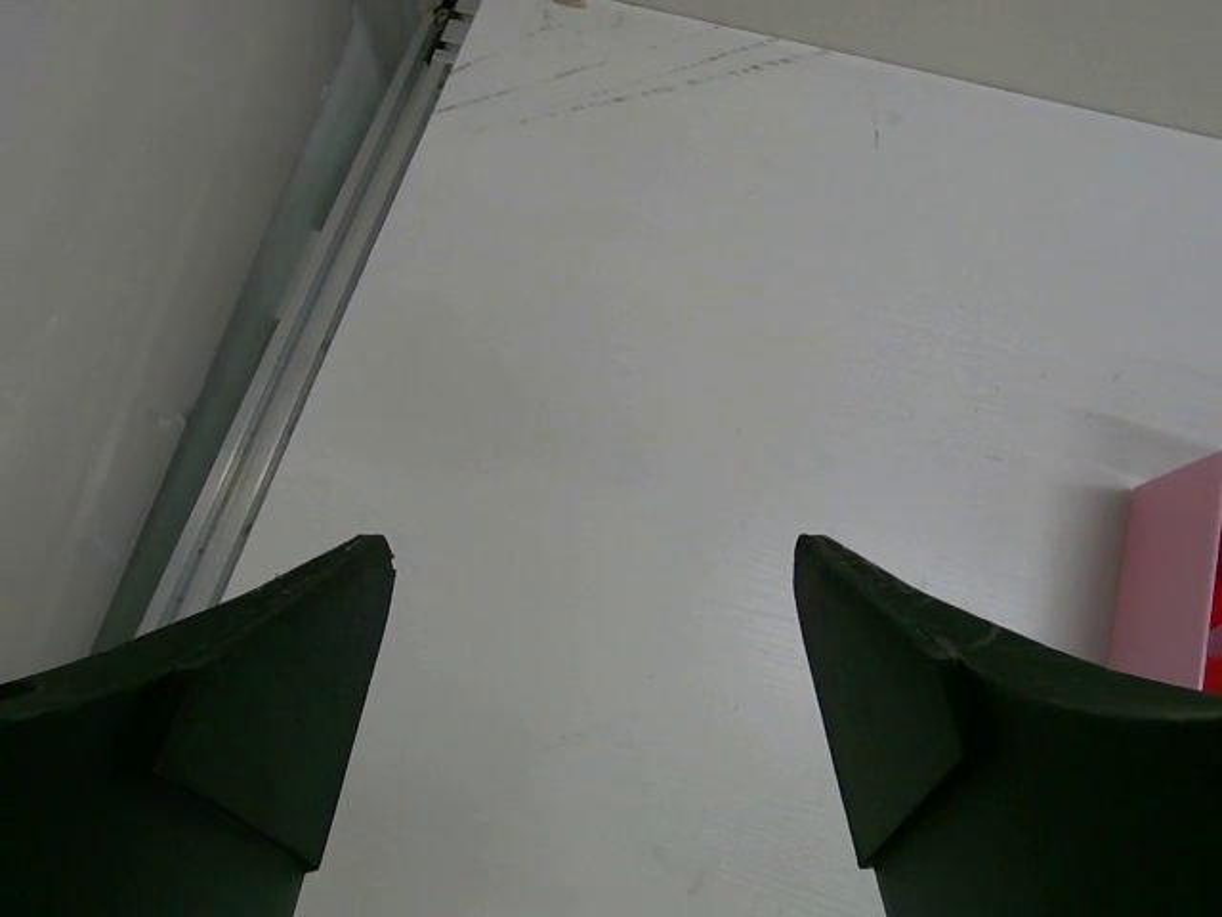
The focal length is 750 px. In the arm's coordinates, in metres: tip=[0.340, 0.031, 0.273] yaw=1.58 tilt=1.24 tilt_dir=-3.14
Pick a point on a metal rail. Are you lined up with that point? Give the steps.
Metal rail: at (289, 365)
Where the gripper would land, going straight down: (596, 671)
Error right in the picture ≈ -0.194 m
Error up in the picture ≈ 0.187 m
Picture right, in the arm's axes = (cos(yaw), sin(yaw)) = (cos(1.58), sin(1.58)) = (-0.009, 1.000)
Picture up, in the arm's axes = (-sin(yaw), cos(yaw)) = (-1.000, -0.009)
Move = error right * picture right + error up * picture up = -0.194 * (-0.009, 1.000) + 0.187 * (-1.000, -0.009) = (-0.185, -0.196) m
Target = tip + move = (0.340, 0.031) + (-0.185, -0.196) = (0.155, -0.165) m
Distance to move = sqrt((-0.185)^2 + (-0.196)^2) = 0.270 m
Lined up (within 0.02 m)? 0.270 >= 0.02, so no
